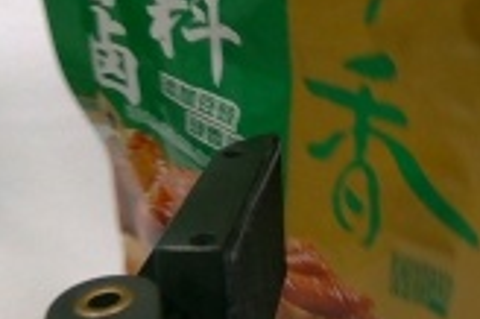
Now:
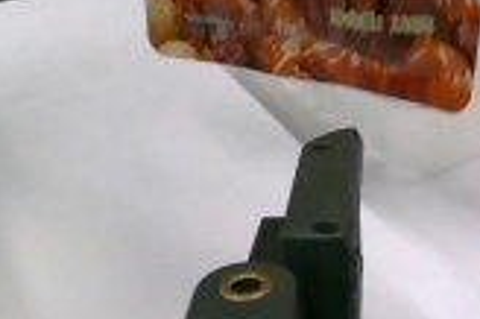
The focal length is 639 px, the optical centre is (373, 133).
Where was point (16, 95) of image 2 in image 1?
[37, 70]
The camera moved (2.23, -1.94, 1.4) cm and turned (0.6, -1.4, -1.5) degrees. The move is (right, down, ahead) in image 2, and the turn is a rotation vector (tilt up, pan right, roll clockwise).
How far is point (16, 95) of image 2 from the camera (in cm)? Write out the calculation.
Same point in image 1: (37, 70)
Lens distortion: small
Without the rotation = (37, 70) rotated by (-0.6, 1.4, 1.5) degrees = (59, 69)
Parallax in x = 59 - 16 = 43 px
Pixels from centre = 59 - 373 = -314 px
Depth = (focal length * move right - pixels from centre * move ahead) / parallax = (639 * 2.23 - (-314) * 1.4) / 43 = (1424.97 - (-439.6)) / 43 = 1864.57 / 43 = 43.4 cm
